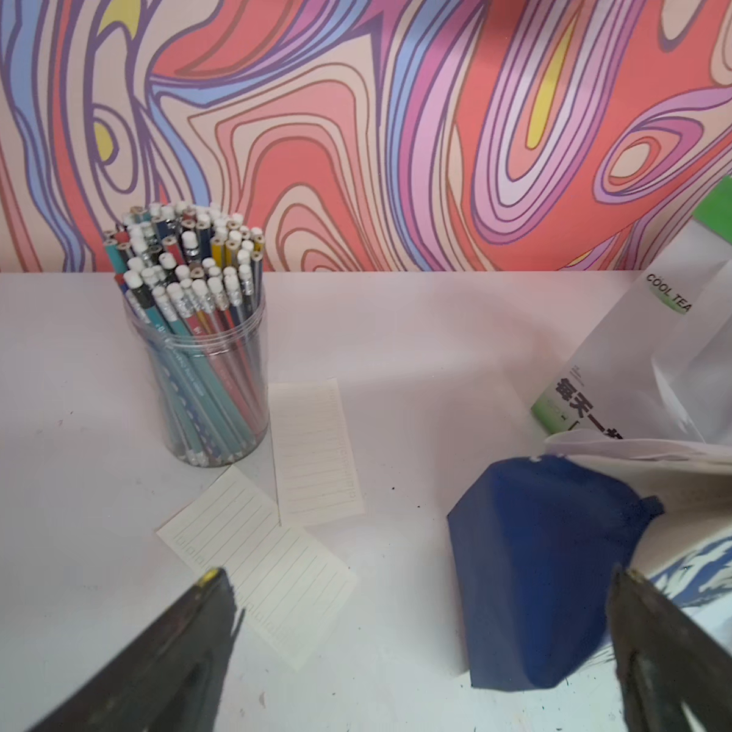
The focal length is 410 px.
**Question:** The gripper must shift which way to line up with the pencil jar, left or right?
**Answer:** Left

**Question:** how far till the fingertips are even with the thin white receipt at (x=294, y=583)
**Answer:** 5.6 inches

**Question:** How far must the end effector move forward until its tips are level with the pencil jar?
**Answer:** 6.5 inches

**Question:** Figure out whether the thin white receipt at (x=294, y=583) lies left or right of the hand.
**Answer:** Left

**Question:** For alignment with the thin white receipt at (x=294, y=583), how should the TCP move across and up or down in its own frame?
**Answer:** Left 3.6 inches, down 7.6 inches

